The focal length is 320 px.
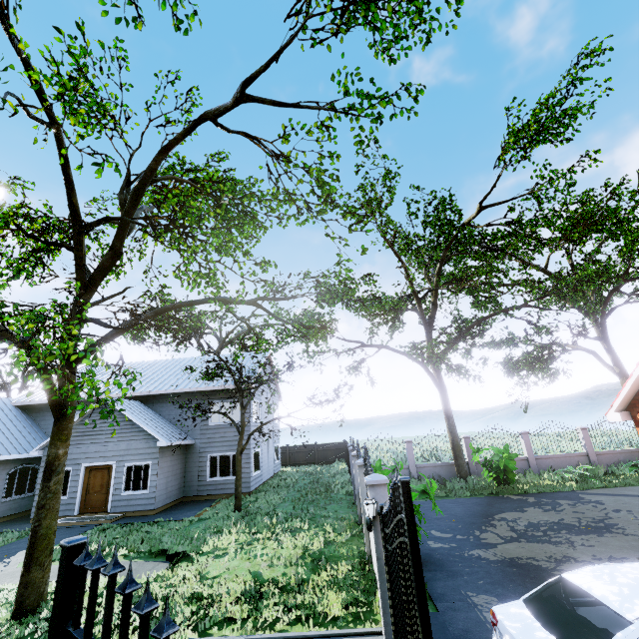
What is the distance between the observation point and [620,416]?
894cm

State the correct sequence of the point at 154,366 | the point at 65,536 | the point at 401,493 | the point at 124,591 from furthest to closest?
the point at 154,366
the point at 65,536
the point at 401,493
the point at 124,591

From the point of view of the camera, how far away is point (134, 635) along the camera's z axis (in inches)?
241

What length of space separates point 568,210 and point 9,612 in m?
26.0

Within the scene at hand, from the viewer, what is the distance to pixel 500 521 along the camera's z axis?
36.8ft

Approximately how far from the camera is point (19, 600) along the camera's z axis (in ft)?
23.3

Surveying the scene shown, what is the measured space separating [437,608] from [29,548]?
30.1 ft

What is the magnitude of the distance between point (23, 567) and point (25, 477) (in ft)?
46.0

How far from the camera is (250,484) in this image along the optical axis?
17938mm

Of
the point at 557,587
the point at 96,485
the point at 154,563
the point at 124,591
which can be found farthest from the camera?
the point at 96,485

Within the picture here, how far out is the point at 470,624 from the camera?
5.76m

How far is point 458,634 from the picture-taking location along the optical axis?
5.52 m

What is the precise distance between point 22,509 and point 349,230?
2261 cm

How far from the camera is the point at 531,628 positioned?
3865 millimetres

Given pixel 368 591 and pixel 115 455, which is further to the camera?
pixel 115 455

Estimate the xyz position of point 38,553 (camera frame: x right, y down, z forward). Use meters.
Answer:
(-6.54, 5.45, 7.43)

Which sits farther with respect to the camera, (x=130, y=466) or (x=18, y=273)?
(x=130, y=466)

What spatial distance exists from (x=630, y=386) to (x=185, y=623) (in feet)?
39.3

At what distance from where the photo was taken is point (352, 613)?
20.7 ft

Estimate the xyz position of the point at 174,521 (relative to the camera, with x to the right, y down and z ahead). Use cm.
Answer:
(-623, 867, 1370)

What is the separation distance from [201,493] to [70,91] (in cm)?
1871

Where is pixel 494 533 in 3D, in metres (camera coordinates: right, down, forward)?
(5.54, 6.78, 10.11)

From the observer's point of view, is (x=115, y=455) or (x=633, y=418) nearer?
(x=633, y=418)
